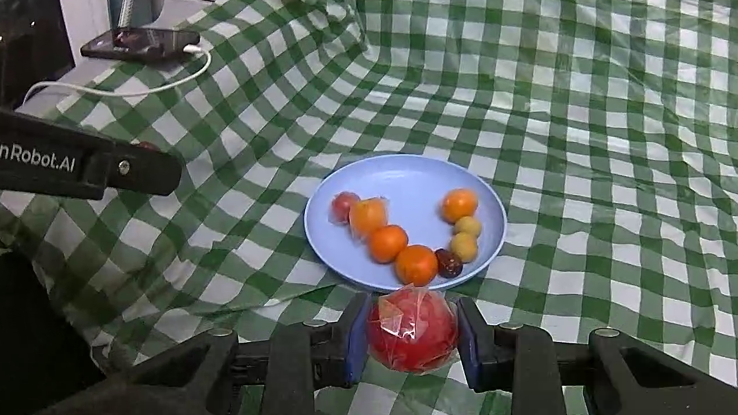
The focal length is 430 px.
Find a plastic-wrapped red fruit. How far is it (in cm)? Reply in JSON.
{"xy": [413, 324], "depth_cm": 12.9}
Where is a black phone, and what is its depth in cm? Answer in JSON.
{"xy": [133, 44], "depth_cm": 41.2}
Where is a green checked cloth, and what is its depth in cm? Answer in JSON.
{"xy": [654, 62], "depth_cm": 59.9}
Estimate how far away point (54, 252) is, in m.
0.263
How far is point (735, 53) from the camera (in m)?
0.553
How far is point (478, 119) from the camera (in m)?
0.616
